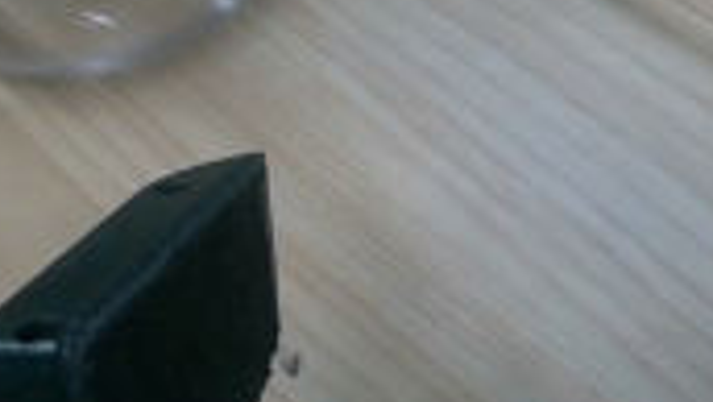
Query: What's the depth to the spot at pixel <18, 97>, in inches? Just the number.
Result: 6.9
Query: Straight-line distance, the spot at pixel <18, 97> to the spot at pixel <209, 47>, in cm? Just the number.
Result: 3.5
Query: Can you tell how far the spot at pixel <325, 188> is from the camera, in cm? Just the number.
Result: 15.0
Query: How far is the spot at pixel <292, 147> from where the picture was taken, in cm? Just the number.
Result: 15.6
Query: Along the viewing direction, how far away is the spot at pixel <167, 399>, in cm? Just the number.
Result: 7.7
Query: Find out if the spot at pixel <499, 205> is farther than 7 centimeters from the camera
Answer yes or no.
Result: yes
